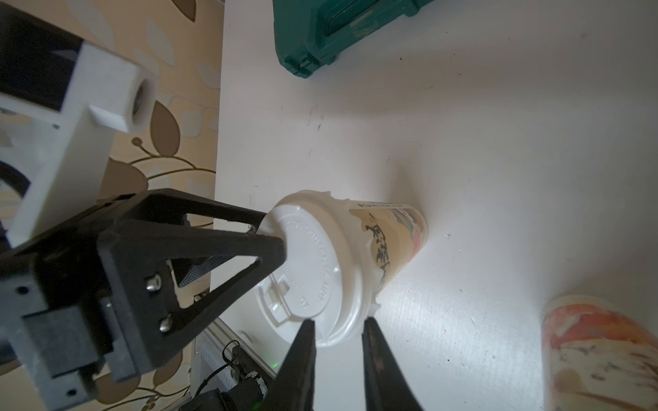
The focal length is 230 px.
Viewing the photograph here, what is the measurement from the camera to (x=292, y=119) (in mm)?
387

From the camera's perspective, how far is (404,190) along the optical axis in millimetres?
276

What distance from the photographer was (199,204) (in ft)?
0.536

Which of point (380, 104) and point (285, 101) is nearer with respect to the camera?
point (380, 104)

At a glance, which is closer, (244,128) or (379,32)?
(379,32)

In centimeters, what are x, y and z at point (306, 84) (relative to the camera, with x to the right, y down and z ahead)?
(-4.5, -17.5, 36.8)

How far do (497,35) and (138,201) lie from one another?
31.9 cm

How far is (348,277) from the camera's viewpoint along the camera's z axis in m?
0.120

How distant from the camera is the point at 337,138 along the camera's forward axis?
33.2 centimetres

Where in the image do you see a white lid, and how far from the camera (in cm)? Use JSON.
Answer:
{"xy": [306, 263], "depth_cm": 13.6}

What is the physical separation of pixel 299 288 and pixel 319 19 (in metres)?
0.305

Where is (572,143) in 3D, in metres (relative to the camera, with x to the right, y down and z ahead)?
(0.198, -0.045, 0.191)

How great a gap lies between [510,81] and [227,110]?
506 mm

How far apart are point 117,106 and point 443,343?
1.063ft

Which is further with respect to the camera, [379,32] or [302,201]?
[379,32]

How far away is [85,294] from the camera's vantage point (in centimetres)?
9.5

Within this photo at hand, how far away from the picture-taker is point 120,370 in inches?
3.96

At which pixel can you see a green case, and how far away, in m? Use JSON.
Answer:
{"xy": [338, 32], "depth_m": 0.286}

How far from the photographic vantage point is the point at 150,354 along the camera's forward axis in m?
0.103
